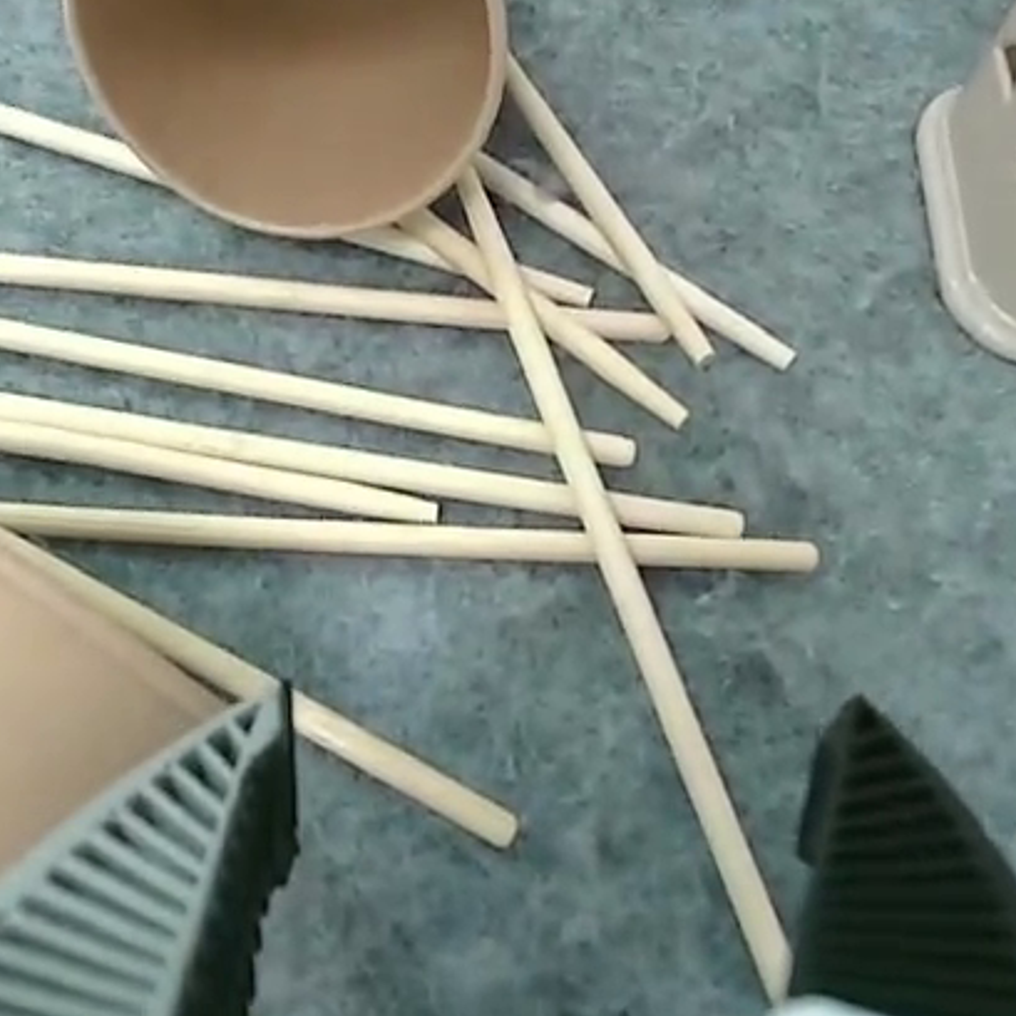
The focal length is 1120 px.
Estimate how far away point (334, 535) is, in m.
0.20
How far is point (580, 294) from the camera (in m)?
0.22
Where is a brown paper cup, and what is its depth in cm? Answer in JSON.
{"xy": [309, 103], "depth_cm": 22.7}
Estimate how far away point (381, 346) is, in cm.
21.8
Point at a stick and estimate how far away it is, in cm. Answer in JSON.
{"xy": [689, 743], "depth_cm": 18.5}
